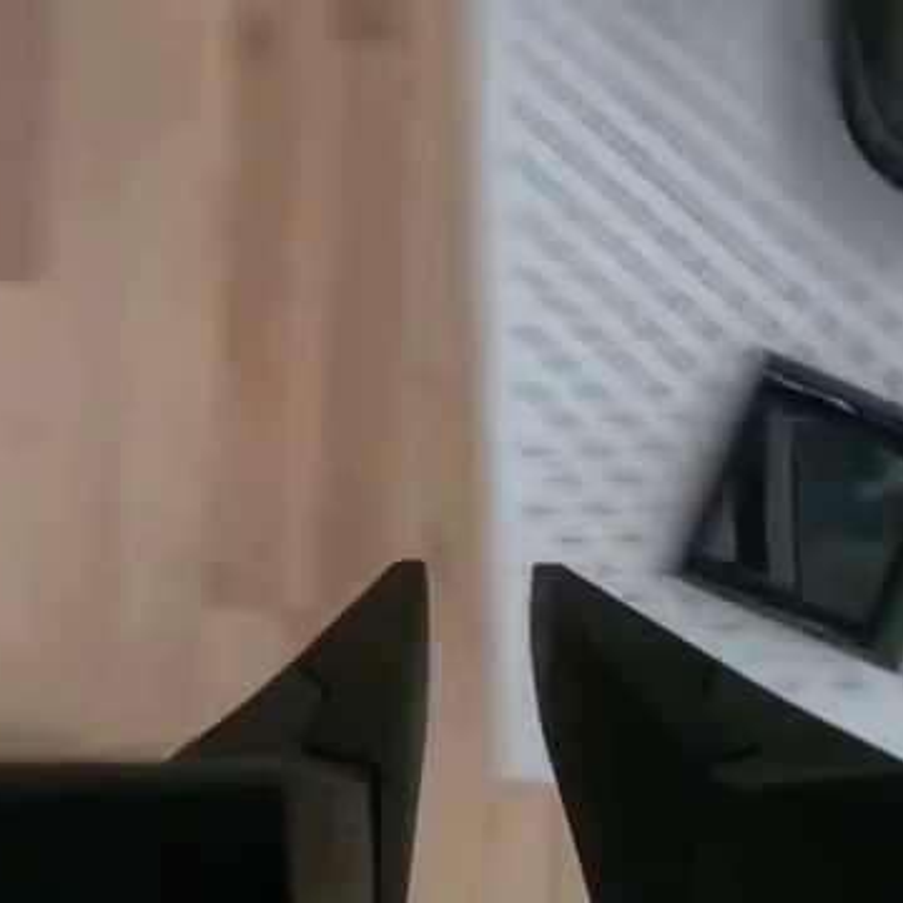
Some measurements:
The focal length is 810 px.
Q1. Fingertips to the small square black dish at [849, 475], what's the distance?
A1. The fingertips are 14.9 centimetres from the small square black dish at [849, 475].

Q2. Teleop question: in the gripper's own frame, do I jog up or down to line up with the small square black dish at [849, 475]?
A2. For pointing at the small square black dish at [849, 475], the required vertical shift in the end effector's frame is down.

